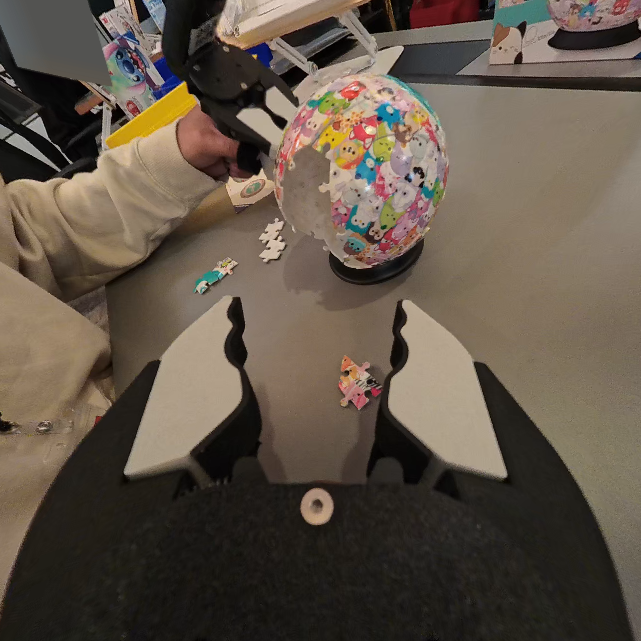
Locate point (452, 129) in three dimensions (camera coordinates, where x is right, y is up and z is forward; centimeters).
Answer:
(15.9, 23.0, 32.3)

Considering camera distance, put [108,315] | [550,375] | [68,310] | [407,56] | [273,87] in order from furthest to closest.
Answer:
[407,56] → [108,315] → [68,310] → [273,87] → [550,375]

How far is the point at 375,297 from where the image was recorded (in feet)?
0.77

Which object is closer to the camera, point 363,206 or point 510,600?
point 510,600

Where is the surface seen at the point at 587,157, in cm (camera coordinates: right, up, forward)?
(23.0, 14.0, 23.2)

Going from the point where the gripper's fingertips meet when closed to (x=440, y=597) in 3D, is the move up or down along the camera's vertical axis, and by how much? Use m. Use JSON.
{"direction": "down", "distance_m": 0.051}

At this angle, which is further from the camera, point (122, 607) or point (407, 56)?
point (407, 56)

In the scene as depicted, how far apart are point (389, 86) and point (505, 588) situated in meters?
0.21

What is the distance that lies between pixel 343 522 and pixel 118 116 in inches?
80.43

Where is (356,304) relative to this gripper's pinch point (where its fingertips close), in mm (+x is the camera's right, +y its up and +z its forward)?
(32, 3, 94)

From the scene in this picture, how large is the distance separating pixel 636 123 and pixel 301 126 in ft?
0.98

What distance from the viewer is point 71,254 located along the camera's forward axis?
0.36 meters

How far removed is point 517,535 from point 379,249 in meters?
0.16

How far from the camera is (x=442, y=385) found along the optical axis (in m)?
0.08

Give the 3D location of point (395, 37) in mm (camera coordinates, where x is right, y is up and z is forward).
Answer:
(154, 585, 556)

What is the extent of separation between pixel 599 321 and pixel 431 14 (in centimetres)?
269.3

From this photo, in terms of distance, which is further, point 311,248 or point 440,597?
point 311,248

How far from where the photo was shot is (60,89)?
1498 millimetres

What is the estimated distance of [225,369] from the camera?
0.273 feet

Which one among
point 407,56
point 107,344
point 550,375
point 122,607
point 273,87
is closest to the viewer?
point 122,607

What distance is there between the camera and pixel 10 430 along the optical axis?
0.692 ft

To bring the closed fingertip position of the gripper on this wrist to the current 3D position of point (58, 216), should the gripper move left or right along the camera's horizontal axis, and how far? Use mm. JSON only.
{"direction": "left", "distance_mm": 337}

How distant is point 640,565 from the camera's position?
0.11 metres

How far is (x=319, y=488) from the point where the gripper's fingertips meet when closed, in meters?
0.10

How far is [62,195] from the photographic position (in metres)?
0.35

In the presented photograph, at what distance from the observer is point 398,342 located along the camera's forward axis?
0.10 meters
